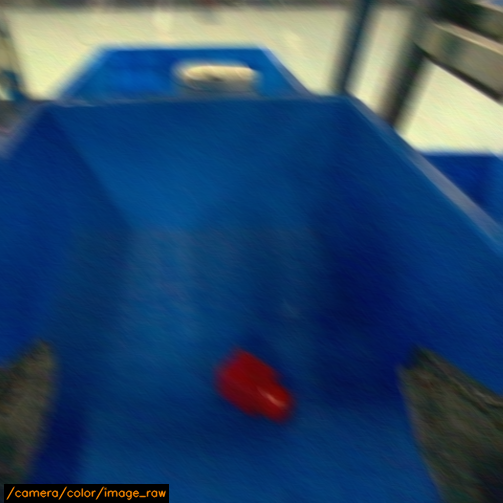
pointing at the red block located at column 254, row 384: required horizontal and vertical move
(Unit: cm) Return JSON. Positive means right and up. {"right_cm": 3.7, "up_cm": -17.8}
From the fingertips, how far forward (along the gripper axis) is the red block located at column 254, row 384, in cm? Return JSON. {"result_cm": 15.9}
